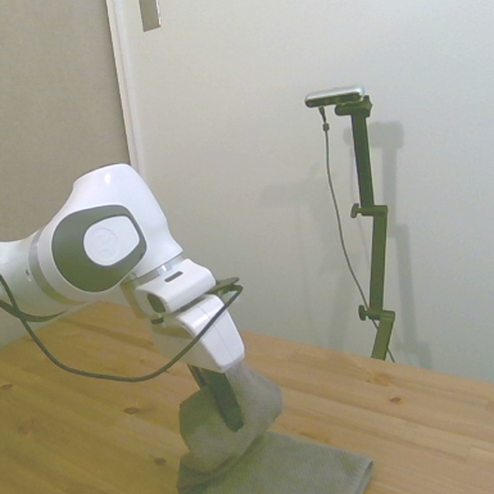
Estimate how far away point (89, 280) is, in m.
0.494
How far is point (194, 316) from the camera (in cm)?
52.1
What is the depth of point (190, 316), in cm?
52.1
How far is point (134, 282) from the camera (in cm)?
57.1
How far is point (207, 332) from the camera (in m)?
0.517
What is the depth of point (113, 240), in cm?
51.3
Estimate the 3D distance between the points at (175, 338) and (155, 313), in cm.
5.8
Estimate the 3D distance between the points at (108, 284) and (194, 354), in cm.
13.8
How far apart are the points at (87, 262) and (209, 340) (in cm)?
14.7
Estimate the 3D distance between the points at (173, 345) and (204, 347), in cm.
11.2
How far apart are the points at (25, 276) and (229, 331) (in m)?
0.221
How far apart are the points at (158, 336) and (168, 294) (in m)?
0.156
